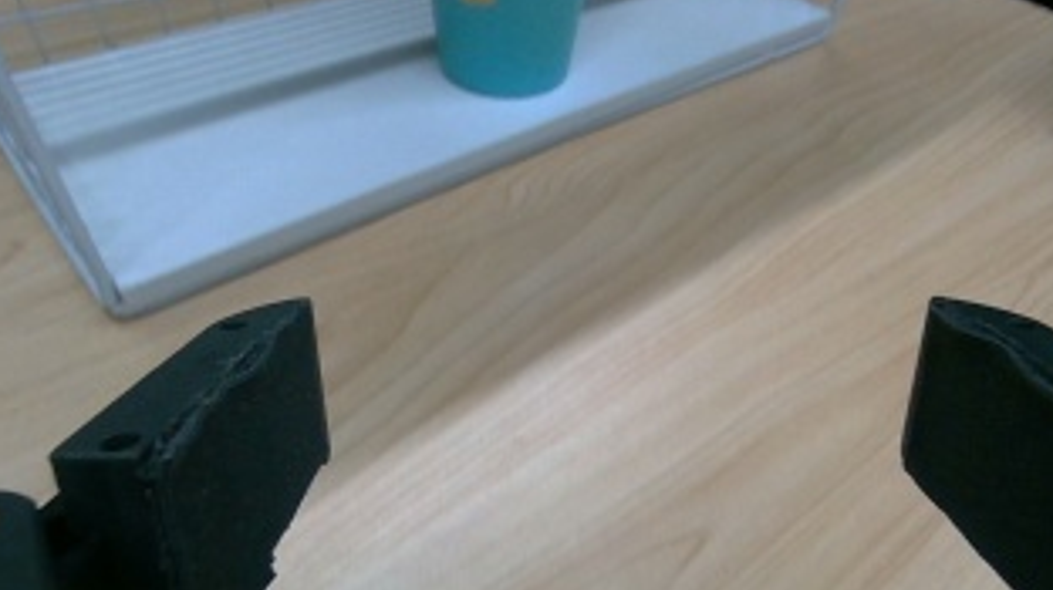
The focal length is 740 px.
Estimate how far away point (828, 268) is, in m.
0.29
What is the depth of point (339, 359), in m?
0.24
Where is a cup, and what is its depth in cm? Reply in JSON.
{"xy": [507, 15], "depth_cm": 29.0}
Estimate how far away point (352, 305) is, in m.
0.25
